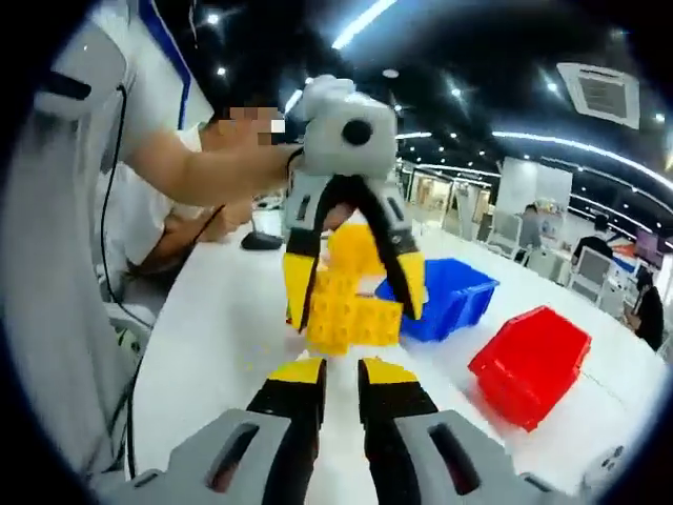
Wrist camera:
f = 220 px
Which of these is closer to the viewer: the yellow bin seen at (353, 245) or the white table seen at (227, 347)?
It looks like the white table is nearer.
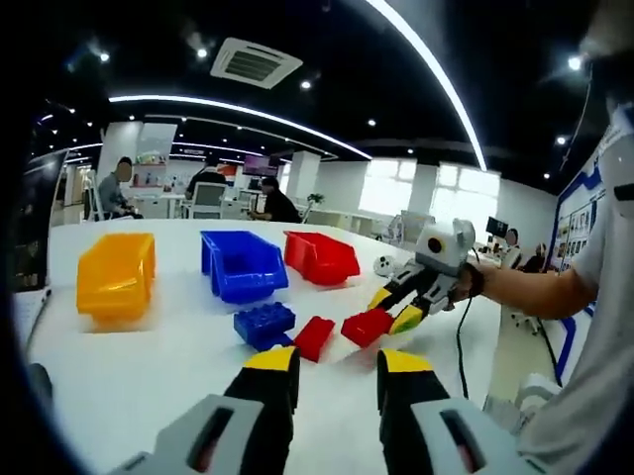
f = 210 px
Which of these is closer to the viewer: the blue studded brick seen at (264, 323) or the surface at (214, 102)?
It looks like the blue studded brick seen at (264, 323) is nearer.
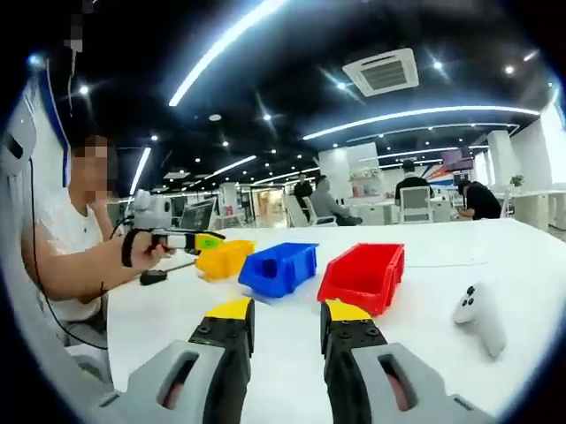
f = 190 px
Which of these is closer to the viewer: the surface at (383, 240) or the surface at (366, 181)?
It looks like the surface at (383, 240) is nearer.
